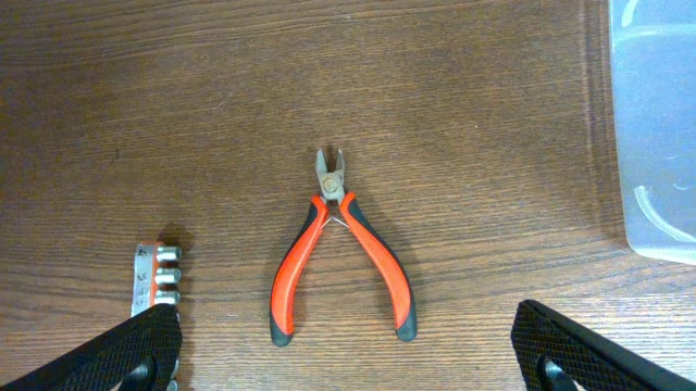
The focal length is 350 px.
Laying a cloth over one half of the frame, right or left, which half leaves the metal bit holder seen at (x=158, y=272) uncovered?
Right.
If the camera rolled a half turn around its lens axis, which side of the image would the metal bit holder seen at (x=158, y=272) be on, left or right?
Right.
